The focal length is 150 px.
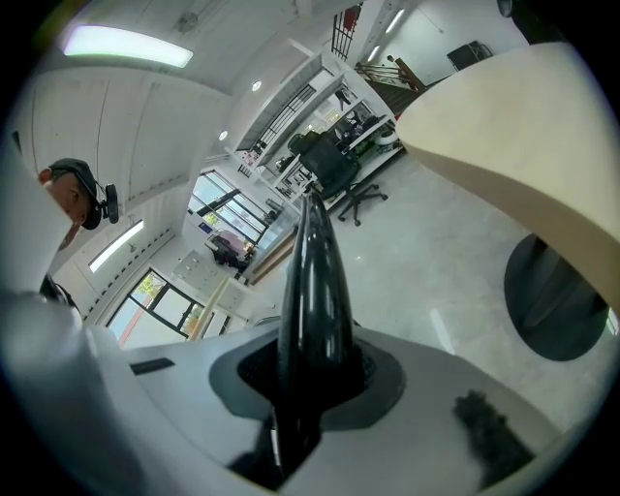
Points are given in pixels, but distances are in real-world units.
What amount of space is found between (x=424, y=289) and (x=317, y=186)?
192.8 cm

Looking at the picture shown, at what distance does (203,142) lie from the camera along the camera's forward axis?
2032 mm

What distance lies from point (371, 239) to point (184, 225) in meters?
5.21

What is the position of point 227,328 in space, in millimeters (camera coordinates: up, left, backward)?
(-1957, 2160, -3088)

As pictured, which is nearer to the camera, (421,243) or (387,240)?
(421,243)

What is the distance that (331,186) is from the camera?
1481 mm

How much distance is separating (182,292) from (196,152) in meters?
3.38

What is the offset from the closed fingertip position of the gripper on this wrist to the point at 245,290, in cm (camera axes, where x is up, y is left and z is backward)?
(-45.3, 86.5, -163.6)

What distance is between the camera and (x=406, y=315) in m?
0.66

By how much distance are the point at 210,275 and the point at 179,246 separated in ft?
4.47

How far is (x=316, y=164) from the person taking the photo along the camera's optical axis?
5.593 ft

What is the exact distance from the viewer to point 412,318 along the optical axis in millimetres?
626

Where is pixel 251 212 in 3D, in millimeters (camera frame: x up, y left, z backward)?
(1934, 3143, -6931)

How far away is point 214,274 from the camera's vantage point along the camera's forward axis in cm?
338.0

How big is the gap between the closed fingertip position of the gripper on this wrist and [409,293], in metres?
0.84

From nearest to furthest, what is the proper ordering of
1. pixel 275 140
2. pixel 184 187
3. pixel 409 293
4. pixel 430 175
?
1. pixel 409 293
2. pixel 430 175
3. pixel 275 140
4. pixel 184 187

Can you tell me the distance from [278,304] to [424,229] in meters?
1.81

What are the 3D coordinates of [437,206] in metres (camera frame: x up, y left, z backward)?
(0.328, -0.921, -0.869)

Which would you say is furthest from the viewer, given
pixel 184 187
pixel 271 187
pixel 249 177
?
pixel 249 177

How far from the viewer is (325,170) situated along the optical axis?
5.593 ft

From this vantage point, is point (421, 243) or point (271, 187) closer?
point (421, 243)

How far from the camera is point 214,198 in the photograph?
5.64 meters

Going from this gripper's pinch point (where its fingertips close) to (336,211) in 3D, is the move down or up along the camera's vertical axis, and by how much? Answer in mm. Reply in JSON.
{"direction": "up", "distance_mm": 676}

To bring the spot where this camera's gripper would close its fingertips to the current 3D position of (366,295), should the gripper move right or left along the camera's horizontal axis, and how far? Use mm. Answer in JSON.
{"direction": "right", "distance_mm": 369}

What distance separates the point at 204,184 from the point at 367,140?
6988mm

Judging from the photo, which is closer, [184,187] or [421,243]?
[421,243]

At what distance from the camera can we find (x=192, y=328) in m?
1.31
